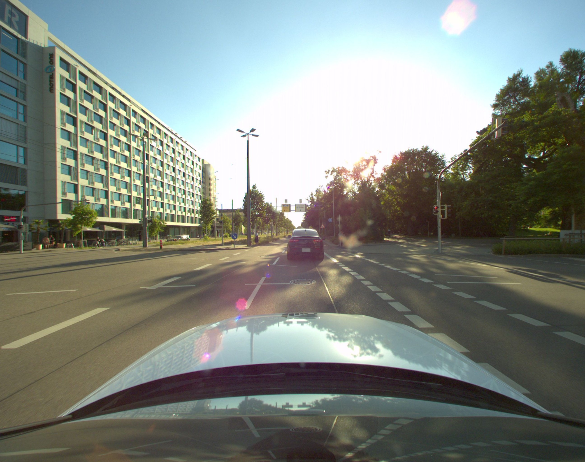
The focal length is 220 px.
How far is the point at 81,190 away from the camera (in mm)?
37946

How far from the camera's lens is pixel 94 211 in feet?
107

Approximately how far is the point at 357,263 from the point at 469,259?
5561 mm

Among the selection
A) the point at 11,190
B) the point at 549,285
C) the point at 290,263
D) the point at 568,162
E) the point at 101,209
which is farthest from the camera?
the point at 101,209

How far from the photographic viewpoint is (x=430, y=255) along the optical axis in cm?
1273

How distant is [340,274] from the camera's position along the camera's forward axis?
24.5ft

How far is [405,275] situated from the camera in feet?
23.8

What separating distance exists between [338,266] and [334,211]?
26.4m

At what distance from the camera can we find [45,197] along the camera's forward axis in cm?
3404

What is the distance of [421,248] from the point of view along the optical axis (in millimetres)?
18029

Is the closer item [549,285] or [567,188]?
[549,285]

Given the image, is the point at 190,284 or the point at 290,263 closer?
the point at 190,284

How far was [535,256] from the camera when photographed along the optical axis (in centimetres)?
1133

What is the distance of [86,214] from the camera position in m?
31.7

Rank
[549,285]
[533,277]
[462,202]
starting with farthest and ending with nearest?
[462,202], [533,277], [549,285]

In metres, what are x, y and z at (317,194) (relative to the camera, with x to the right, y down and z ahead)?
(7.06, -11.86, 74.24)

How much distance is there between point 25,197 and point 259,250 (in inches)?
1545

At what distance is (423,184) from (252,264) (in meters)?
38.9

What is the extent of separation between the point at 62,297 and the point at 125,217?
53314 millimetres

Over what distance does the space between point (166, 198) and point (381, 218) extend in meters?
58.8

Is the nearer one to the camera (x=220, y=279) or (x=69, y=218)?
(x=220, y=279)

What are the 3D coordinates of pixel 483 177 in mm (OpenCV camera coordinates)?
(19911, -5537, 23327)

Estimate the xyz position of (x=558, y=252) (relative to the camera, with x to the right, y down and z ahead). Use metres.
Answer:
(13.92, 1.18, 11.61)
